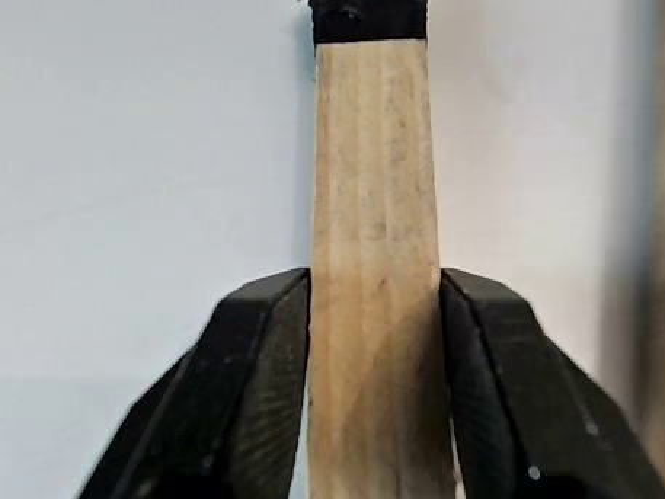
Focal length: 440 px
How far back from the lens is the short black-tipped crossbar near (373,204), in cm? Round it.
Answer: Roughly 10 cm from the viewpoint.
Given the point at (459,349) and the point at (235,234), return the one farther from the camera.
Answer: I think the point at (235,234).
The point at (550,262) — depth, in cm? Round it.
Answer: About 10 cm.
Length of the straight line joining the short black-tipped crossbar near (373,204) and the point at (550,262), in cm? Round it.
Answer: About 5 cm, straight-line.
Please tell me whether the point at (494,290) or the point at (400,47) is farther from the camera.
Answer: That would be the point at (400,47).
